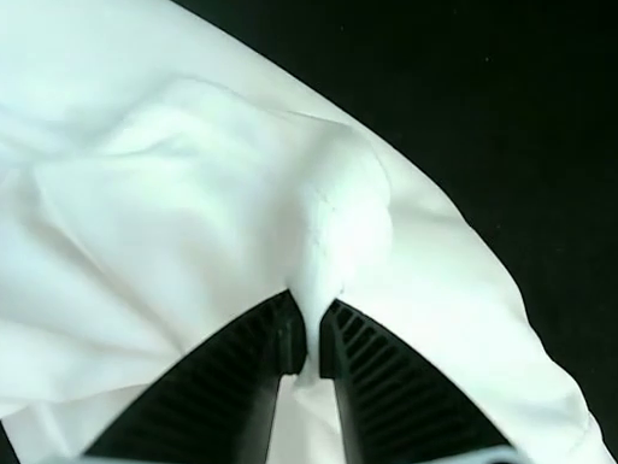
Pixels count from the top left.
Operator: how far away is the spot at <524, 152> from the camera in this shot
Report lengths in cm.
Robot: 16.4 cm
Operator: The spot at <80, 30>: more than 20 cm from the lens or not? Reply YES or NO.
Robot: NO
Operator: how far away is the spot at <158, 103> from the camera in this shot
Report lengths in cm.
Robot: 15.0 cm
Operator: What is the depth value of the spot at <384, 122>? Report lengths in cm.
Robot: 16.2 cm
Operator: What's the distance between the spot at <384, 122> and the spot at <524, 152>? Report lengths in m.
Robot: 0.045 m
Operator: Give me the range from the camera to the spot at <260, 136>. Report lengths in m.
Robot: 0.151 m
